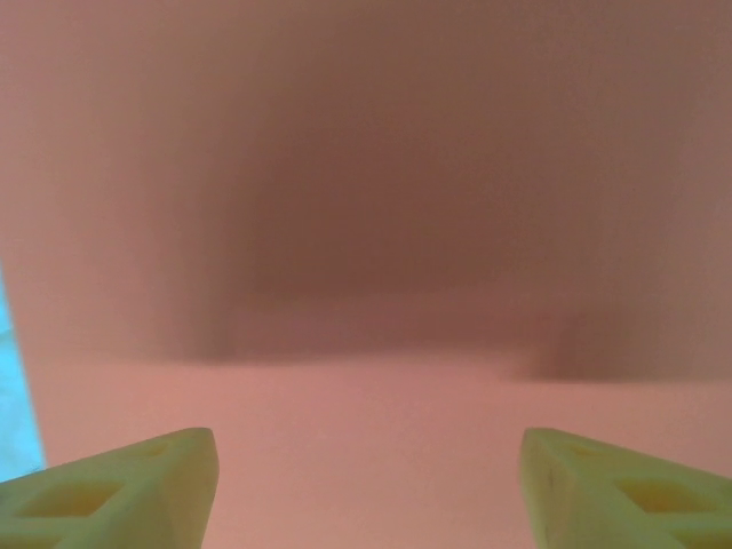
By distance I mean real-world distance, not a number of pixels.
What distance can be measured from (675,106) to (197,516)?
0.399ft

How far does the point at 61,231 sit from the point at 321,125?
6.6 centimetres

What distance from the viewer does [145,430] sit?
0.390ft

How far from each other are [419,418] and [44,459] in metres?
0.104

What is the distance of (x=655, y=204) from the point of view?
0.306 feet

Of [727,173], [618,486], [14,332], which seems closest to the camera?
[618,486]

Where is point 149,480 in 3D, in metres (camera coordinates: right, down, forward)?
(-0.033, 0.031, 0.068)

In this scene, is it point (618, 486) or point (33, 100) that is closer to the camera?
point (618, 486)

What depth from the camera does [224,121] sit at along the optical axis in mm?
94

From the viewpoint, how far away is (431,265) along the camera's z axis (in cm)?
10.0

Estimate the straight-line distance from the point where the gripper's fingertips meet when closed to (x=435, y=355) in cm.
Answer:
2.7

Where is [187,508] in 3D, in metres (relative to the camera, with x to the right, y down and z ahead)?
(-0.032, 0.041, 0.080)

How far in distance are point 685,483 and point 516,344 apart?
4.3 centimetres

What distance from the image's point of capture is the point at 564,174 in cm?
9.3

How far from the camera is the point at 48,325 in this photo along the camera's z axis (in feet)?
0.364

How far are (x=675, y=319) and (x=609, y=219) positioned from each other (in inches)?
1.15

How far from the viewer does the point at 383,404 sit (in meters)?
0.112

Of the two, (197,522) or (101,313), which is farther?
(101,313)

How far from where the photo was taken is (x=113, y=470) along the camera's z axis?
0.071 metres

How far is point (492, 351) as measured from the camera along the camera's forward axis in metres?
0.106

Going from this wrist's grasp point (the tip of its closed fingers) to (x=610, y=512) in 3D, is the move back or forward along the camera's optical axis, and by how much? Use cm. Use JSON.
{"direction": "back", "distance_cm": 3.3}

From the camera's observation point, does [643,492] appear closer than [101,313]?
Yes

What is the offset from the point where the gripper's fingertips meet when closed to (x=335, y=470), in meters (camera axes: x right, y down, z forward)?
(-0.009, 0.015, 0.026)

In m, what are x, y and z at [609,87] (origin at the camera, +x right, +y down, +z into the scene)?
(0.048, -0.038, 0.087)

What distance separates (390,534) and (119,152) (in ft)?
0.390

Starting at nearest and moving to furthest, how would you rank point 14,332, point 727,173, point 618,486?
point 618,486 < point 727,173 < point 14,332

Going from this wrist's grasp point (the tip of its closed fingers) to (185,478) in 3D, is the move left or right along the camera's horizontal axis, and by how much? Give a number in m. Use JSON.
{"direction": "left", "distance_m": 0.033}
